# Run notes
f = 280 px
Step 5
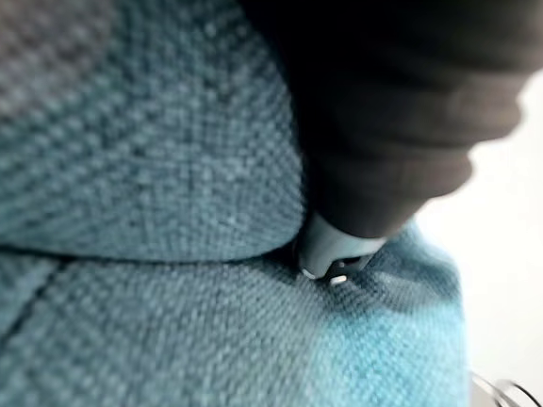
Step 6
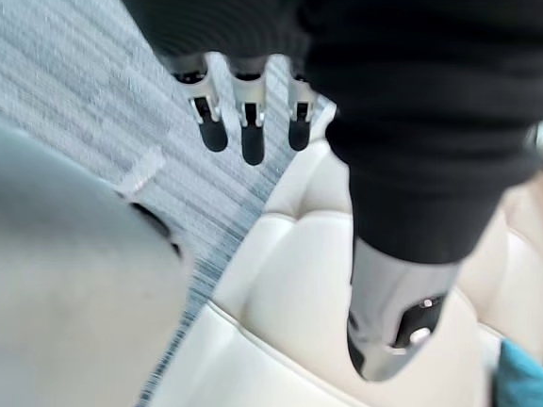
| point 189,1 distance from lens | 6.4 centimeters |
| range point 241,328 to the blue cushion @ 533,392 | 41.8 centimeters |
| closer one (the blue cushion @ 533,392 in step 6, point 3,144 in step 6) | point 3,144 in step 6 |
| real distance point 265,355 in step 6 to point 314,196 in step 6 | 23.2 centimeters |
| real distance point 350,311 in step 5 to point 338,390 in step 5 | 2.1 centimeters |
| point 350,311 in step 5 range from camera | 8.6 centimeters |
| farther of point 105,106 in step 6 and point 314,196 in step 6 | point 105,106 in step 6 |
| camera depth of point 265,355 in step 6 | 32.1 centimeters |
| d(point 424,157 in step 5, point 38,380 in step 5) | 8.0 centimeters |
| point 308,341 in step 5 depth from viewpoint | 7.6 centimeters |
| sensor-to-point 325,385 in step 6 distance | 28.8 centimeters |
